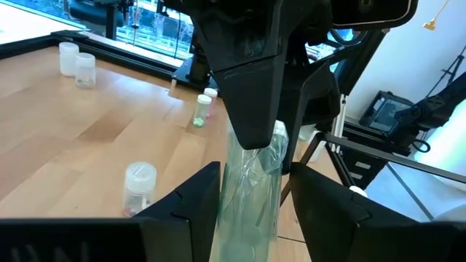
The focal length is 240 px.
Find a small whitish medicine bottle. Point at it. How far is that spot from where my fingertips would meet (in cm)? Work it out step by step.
Where the fingertips would meet: pixel (257, 174), depth ≈ 11.0 cm
Small whitish medicine bottle: pixel (141, 172), depth ≈ 25.6 cm
Forward = object depth − fingertip depth = 25.6 − 11.0 = 14.6 cm
Right of the fingertips ≈ -11.2 cm
Down from the fingertips ≈ 2.3 cm
Straight-line distance = √(forward² + right² + down²) = √(14.6² + (-11.2)² + 2.3²) = 18.5 cm
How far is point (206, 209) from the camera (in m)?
0.072
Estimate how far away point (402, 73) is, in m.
3.006
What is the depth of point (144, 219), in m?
0.038
